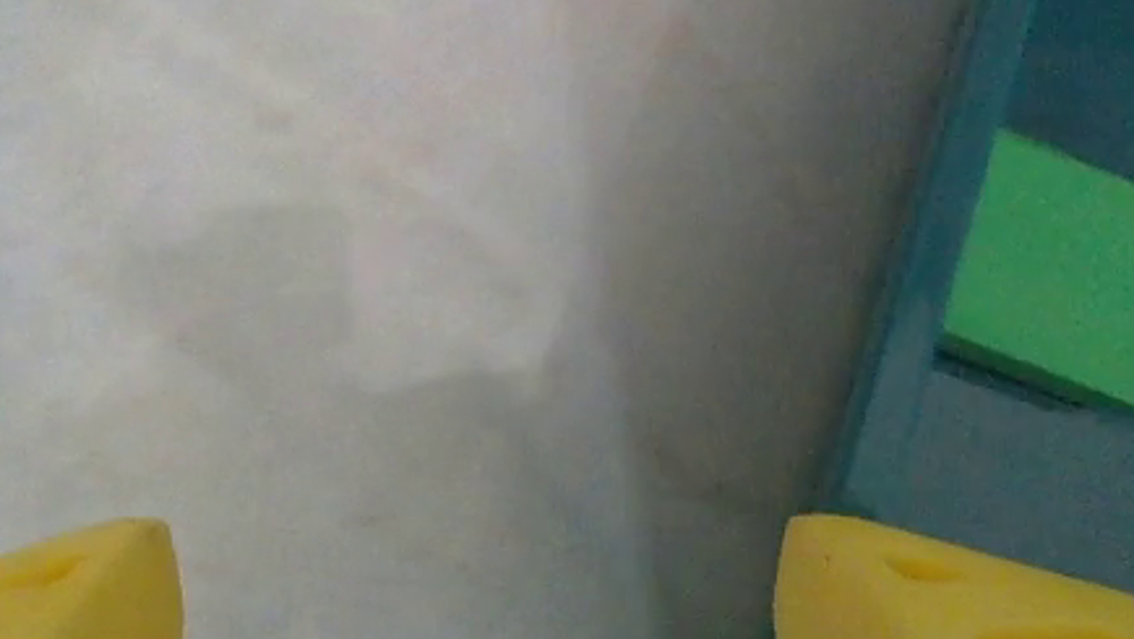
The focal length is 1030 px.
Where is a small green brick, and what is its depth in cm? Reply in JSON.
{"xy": [1085, 275], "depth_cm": 14.9}
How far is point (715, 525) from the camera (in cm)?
15.8
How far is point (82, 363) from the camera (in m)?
0.14
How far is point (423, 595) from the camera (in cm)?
14.8
